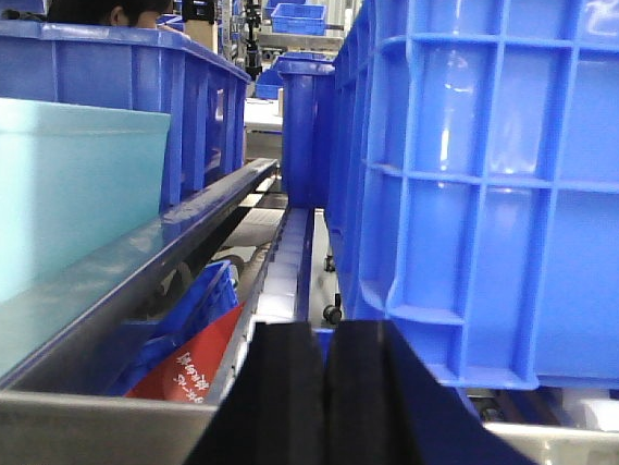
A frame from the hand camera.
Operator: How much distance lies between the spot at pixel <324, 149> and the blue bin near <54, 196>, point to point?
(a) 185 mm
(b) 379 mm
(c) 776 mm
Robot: b
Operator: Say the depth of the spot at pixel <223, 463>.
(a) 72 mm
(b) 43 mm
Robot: a
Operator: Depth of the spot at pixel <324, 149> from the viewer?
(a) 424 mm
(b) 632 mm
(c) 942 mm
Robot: b
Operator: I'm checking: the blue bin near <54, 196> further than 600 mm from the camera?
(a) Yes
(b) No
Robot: b
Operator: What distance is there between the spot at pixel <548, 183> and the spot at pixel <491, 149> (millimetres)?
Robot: 25 mm
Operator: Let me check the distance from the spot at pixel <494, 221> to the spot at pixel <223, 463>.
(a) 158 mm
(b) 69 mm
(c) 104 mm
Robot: a
